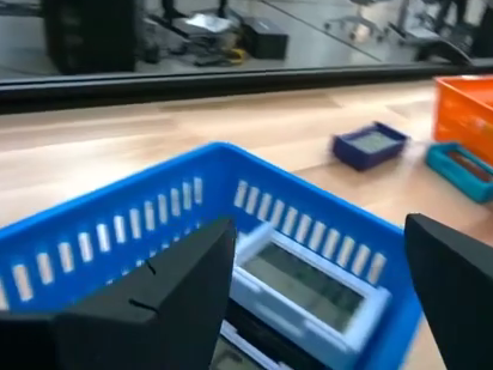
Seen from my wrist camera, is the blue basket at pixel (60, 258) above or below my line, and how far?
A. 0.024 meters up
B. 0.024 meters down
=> B
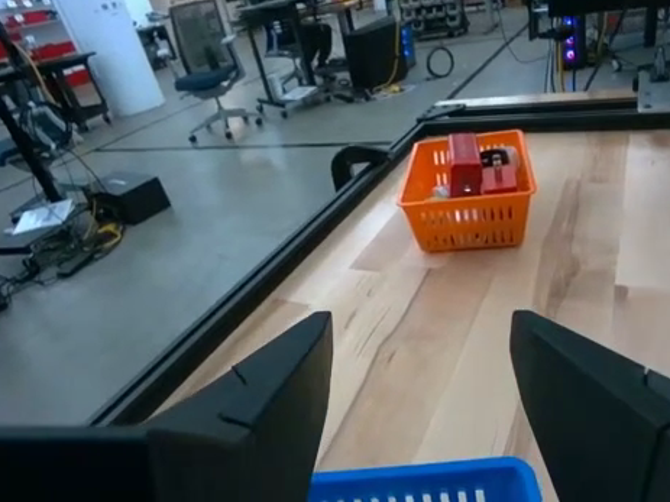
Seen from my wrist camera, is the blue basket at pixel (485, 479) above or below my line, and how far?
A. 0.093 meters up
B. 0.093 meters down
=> B
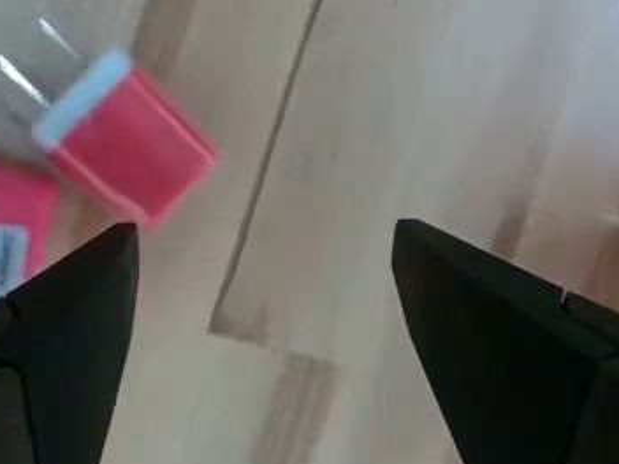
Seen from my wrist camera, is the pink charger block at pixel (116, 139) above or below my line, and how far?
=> 0.012 meters up
